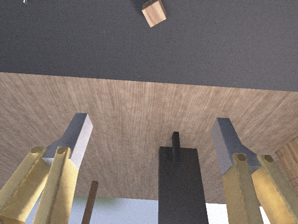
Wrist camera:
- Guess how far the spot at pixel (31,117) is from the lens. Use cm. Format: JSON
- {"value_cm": 164.1}
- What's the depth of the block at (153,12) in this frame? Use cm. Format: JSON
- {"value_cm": 25.7}
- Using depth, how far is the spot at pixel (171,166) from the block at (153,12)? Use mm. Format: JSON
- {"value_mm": 1757}
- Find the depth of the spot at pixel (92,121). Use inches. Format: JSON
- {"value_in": 64.9}
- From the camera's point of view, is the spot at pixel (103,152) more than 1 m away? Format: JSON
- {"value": true}
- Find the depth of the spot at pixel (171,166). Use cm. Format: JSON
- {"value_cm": 181.8}
